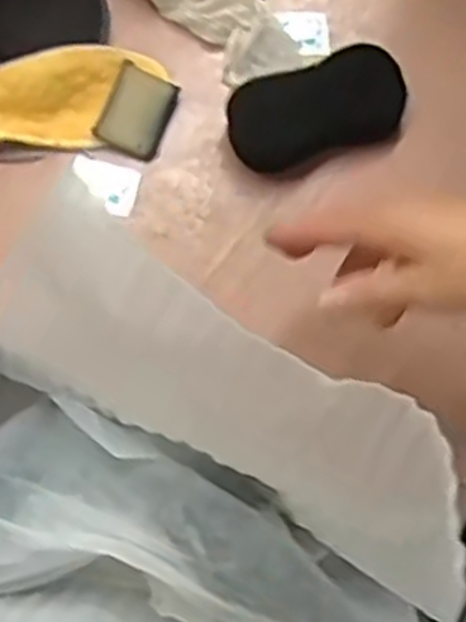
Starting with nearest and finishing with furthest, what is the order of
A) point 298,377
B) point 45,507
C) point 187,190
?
point 298,377 → point 45,507 → point 187,190

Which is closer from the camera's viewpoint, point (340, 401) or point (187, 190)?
point (340, 401)

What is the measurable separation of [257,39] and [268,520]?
34.1 centimetres

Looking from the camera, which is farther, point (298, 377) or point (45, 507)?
point (45, 507)

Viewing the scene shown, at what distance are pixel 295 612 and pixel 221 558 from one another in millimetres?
48

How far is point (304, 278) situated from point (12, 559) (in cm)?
26.3

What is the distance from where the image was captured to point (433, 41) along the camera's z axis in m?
0.663

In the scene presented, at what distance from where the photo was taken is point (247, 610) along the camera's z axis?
48.2 cm

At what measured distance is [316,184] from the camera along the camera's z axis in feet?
2.065

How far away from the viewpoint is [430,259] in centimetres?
44.4

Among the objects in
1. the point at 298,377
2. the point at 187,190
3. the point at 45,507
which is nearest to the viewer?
the point at 298,377

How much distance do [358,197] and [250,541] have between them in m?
0.258

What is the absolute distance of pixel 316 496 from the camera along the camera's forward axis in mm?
440

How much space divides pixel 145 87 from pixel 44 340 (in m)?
0.240

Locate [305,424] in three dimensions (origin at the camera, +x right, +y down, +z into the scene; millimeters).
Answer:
(31, 48, 393)

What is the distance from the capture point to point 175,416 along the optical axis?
18.14 inches

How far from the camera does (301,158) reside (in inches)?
24.82

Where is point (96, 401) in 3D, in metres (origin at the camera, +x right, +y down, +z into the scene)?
(-0.074, 0.049, 0.491)

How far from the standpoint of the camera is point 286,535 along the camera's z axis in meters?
0.494

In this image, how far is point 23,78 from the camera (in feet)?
1.939

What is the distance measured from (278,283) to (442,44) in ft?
0.728

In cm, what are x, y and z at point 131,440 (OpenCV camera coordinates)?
(-5.6, 7.0, 50.0)
